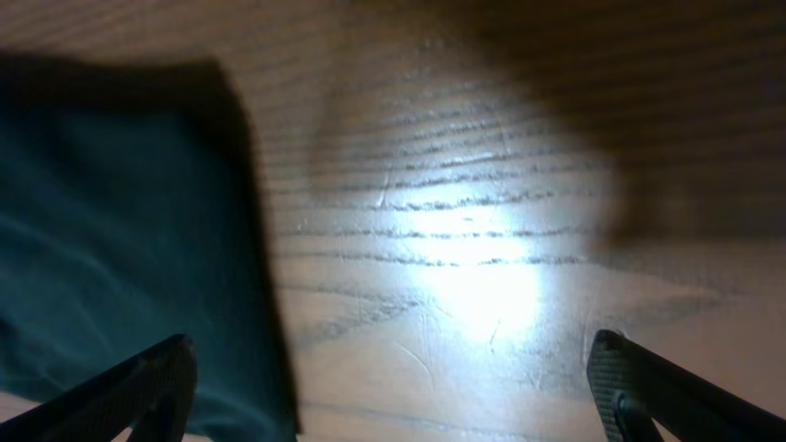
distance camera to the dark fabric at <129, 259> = 15.5 centimetres
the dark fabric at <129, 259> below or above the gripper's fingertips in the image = above
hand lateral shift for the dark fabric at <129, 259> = left by 10.2 centimetres
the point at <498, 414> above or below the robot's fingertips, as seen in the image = below
